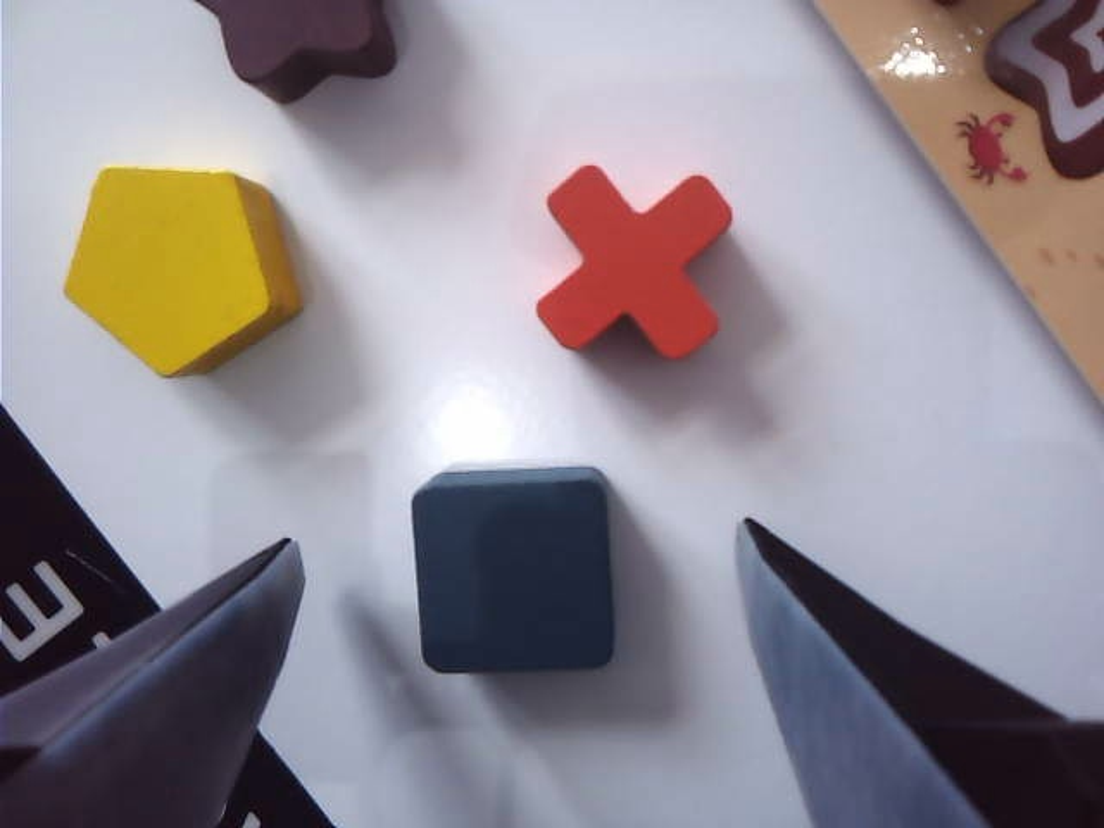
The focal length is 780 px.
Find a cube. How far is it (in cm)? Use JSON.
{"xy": [513, 566], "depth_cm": 12.9}
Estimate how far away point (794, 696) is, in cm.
9.4
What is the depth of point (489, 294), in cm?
13.8
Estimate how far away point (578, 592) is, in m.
0.13
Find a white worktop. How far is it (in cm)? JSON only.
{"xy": [897, 433], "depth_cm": 13.6}
